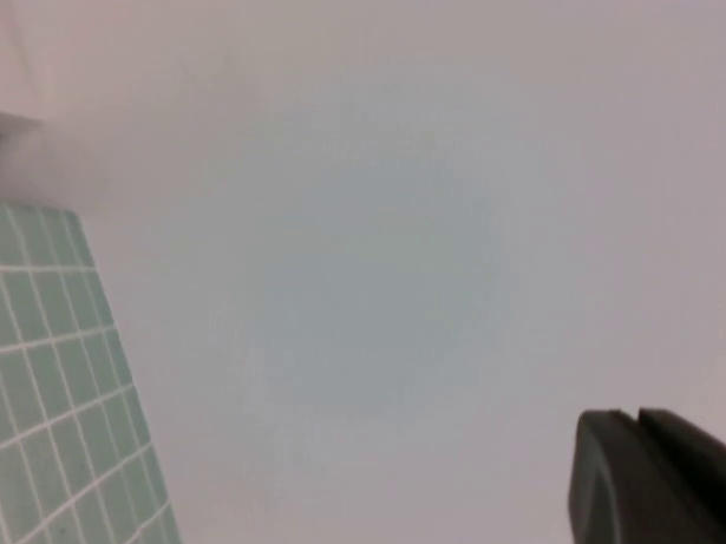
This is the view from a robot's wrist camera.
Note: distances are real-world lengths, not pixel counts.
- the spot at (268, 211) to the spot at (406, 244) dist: 9.9 cm
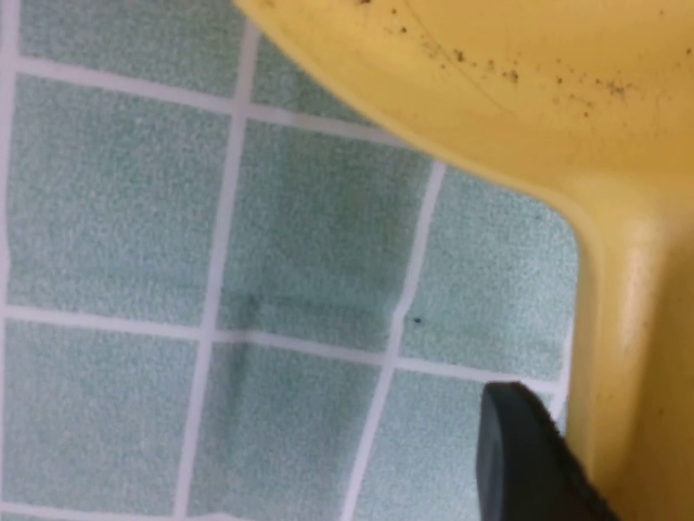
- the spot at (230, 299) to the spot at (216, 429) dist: 3.3 cm
